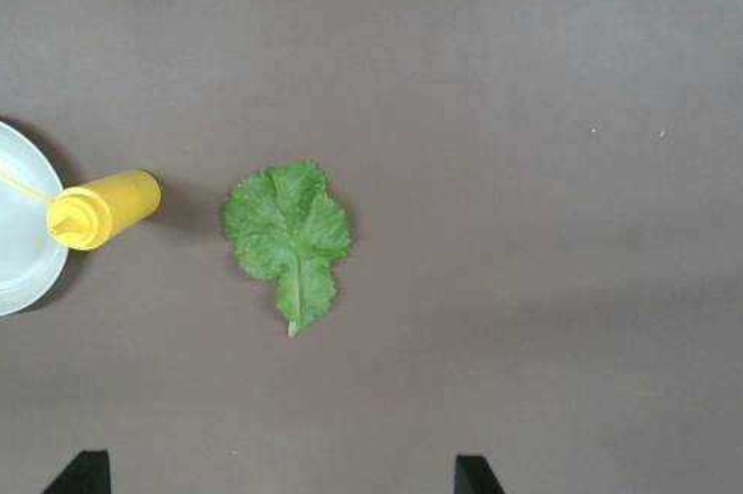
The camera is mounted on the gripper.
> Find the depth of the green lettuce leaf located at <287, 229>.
0.561 m.
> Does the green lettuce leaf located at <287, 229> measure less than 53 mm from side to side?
No.
